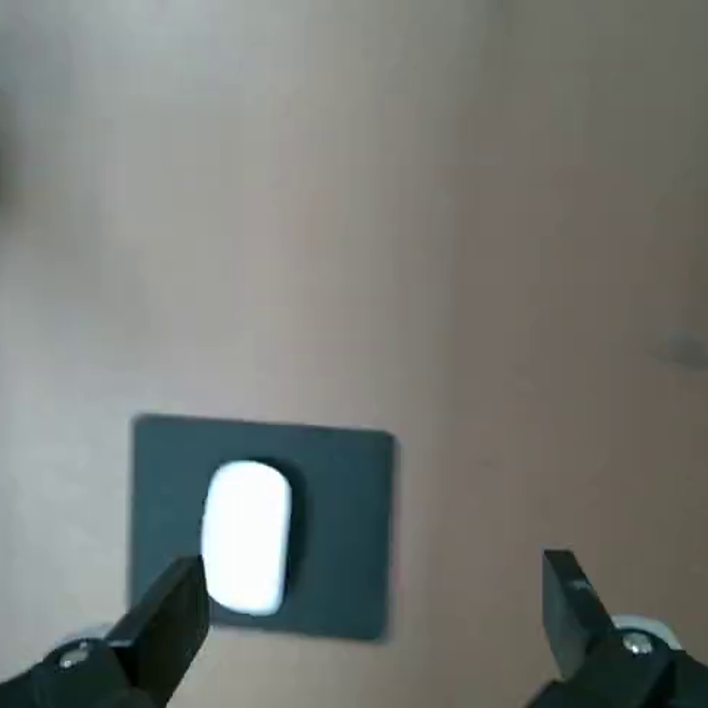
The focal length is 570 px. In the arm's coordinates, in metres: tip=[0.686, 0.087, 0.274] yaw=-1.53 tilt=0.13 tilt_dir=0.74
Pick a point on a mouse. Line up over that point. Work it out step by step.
Mouse: pixel (250, 534)
Where the gripper would land: (430, 423)
Offset right in the picture ≈ -0.133 m
Offset up in the picture ≈ -0.081 m
Picture right, in the arm's axes = (cos(yaw), sin(yaw)) = (cos(-1.53), sin(-1.53)) = (0.041, -0.999)
Picture up, in the arm's axes = (-sin(yaw), cos(yaw)) = (0.999, 0.041)
Move = offset right · picture right + offset up · picture up = -0.133 · (0.041, -0.999) + (-0.081) · (0.999, 0.041) = (-0.086, 0.130) m
Target = tip + move = (0.686, 0.087) + (-0.086, 0.130) = (0.600, 0.217) m
Distance to move = √((-0.086)² + 0.130²) = 0.156 m
Lined up already (within 0.02 m)? 0.156 ≥ 0.02, so no
